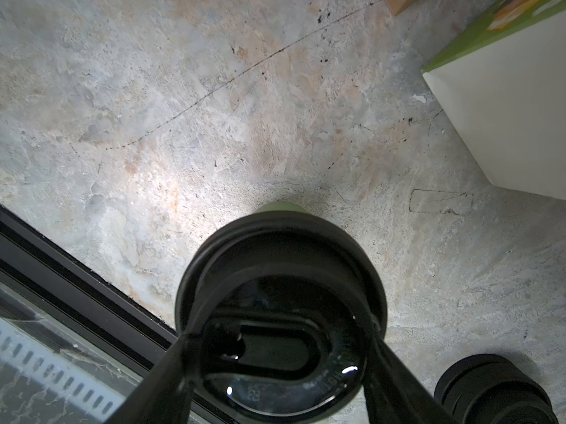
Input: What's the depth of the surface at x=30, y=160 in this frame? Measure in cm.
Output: About 19.0cm
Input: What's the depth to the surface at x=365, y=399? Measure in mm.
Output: About 69mm
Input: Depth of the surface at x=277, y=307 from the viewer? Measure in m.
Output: About 0.082m
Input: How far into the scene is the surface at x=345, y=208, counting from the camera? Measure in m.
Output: About 0.206m
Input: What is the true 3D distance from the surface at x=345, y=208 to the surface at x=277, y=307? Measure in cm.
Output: About 14.0cm
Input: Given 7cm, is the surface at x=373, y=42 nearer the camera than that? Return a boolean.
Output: False
